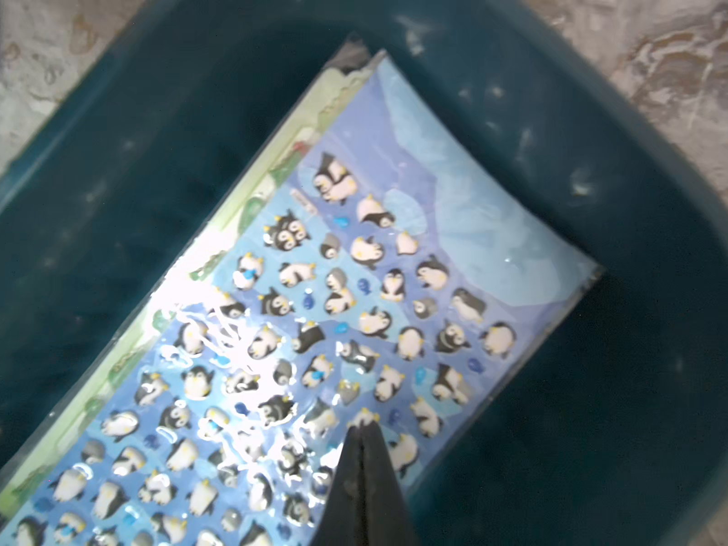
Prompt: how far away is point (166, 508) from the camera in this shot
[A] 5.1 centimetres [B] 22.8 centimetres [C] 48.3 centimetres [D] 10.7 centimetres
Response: [D]

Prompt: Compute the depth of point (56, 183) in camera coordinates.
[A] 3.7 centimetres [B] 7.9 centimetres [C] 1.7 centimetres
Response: [B]

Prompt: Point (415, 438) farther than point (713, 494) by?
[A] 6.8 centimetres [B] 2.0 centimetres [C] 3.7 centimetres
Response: [C]

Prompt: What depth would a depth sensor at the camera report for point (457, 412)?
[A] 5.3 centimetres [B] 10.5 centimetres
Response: [B]

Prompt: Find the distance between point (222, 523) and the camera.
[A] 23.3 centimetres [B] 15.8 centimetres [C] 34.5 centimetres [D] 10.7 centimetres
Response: [D]

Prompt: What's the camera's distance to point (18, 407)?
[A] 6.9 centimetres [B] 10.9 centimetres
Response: [B]

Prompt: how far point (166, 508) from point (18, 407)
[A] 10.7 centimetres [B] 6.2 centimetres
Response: [B]

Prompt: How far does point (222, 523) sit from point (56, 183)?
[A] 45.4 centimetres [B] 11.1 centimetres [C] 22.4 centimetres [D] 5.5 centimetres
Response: [B]

